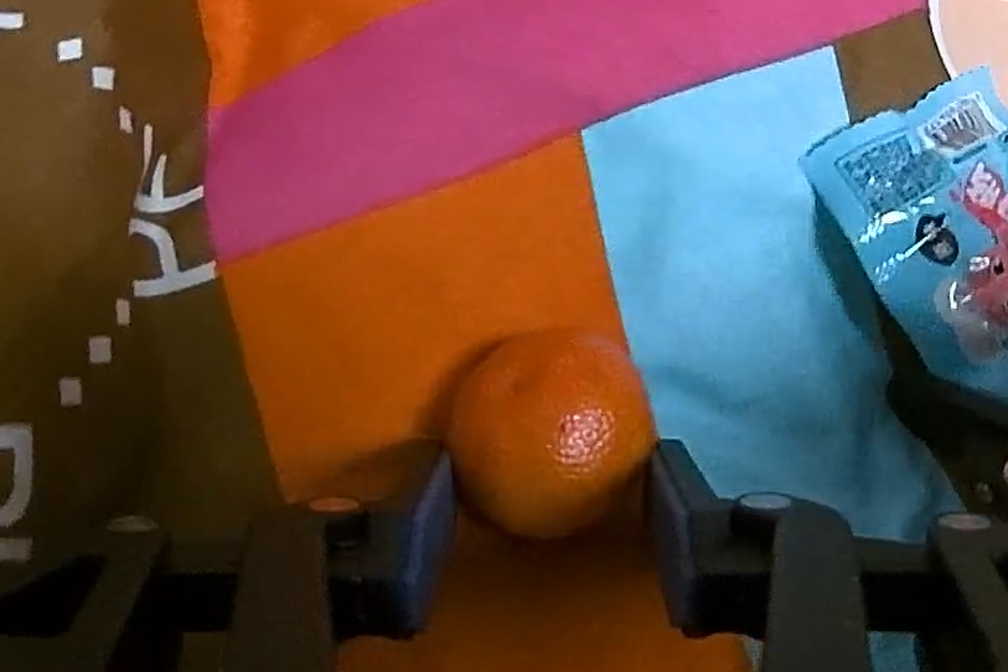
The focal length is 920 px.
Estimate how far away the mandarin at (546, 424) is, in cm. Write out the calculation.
Real size: about 3.4 cm
Edge pixels: (517, 335), (581, 531)
Apparent size = sqrt((581 - 517)^2 + (531 - 335)^2) = 206 px
Depth = focal length * real size / apparent size = 920 * 3.4 / 206 = 15.2 cm
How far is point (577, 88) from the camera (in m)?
0.182
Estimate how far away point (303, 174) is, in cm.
17.4
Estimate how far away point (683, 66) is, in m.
0.185
